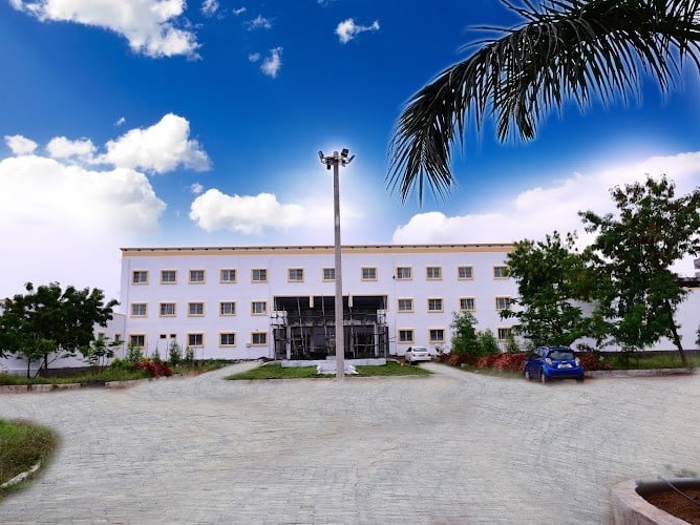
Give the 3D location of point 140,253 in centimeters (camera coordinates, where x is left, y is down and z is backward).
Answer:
(1635, -69, -4290)

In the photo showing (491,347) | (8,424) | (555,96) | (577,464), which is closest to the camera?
(555,96)

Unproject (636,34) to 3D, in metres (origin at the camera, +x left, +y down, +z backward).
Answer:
(-1.98, -1.58, -3.86)

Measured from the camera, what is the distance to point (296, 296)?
42251 mm

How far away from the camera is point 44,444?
917 centimetres

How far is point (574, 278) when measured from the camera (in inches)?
972

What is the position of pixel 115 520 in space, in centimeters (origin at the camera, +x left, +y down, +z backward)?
(228, 251, -537)

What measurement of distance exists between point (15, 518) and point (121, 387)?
1666cm

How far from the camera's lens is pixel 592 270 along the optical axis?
78.1 feet

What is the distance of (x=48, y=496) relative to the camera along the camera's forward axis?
6366 millimetres

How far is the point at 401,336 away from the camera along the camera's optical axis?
42.8 m

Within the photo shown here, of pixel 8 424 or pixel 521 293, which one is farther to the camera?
pixel 521 293

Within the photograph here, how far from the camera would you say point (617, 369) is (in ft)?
70.6

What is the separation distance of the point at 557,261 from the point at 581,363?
6181mm

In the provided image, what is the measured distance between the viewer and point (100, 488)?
665cm

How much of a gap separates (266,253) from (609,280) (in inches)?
1048

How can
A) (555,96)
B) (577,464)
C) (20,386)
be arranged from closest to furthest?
(555,96), (577,464), (20,386)

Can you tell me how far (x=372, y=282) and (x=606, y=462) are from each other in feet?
117

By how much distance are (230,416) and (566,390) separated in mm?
10516

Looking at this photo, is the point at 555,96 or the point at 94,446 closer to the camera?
the point at 555,96

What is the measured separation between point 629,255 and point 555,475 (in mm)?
17990

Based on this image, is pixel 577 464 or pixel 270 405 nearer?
pixel 577 464

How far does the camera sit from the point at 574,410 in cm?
1313
